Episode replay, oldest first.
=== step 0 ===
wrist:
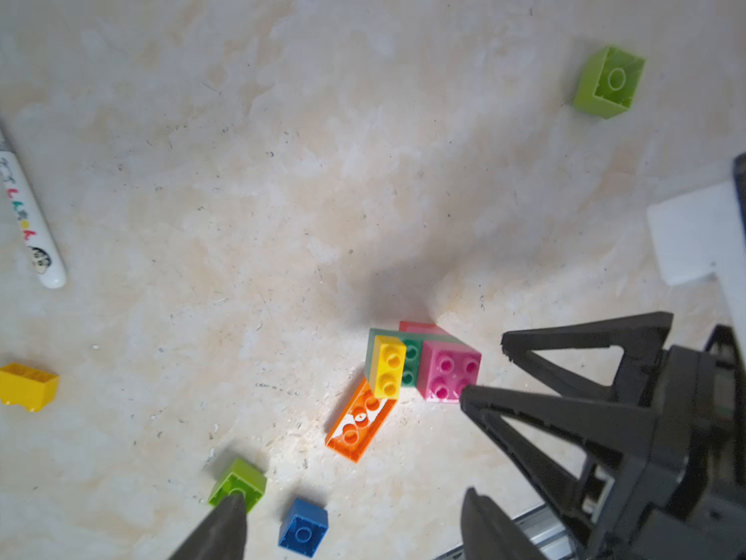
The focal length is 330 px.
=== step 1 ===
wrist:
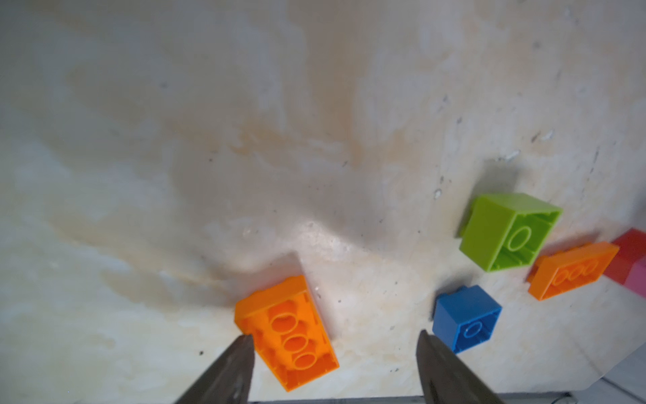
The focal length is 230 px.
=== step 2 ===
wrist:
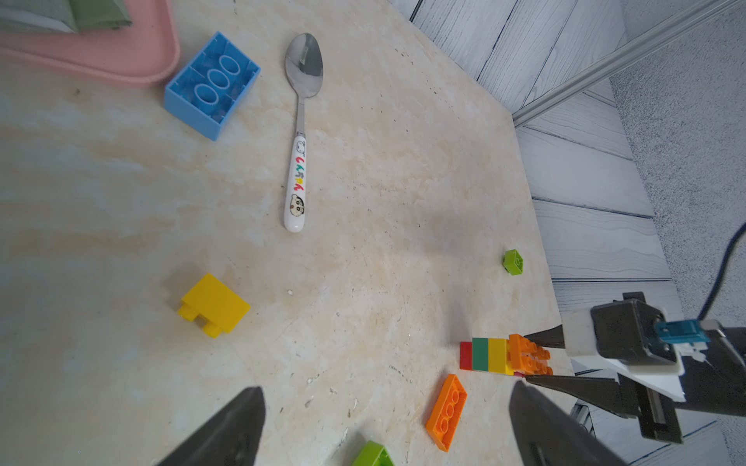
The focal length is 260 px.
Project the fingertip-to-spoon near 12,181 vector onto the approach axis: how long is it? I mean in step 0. 6.5 in
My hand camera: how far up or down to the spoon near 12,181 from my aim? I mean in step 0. up: 2.5 in
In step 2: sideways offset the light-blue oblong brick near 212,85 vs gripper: left: 4.4 in
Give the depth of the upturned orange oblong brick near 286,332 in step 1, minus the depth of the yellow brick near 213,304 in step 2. -2.1 in
